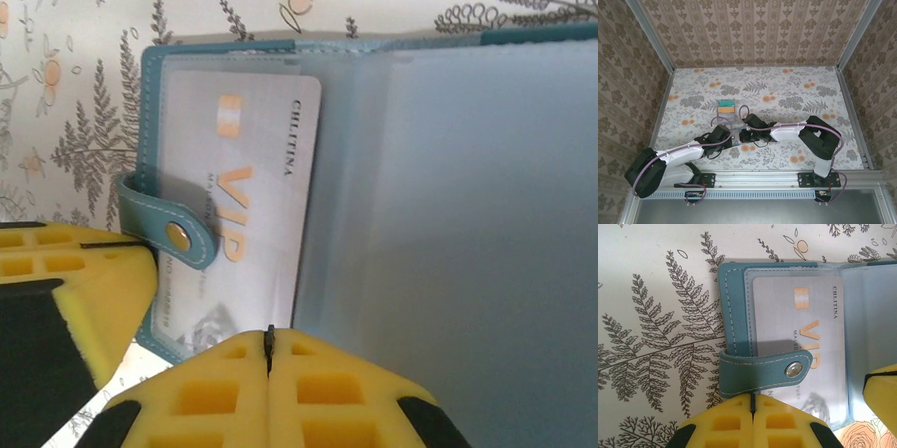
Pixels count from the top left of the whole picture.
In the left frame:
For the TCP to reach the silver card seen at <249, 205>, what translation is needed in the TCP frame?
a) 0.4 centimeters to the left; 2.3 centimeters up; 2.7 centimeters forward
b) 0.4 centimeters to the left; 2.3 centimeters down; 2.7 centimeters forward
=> a) 0.4 centimeters to the left; 2.3 centimeters up; 2.7 centimeters forward
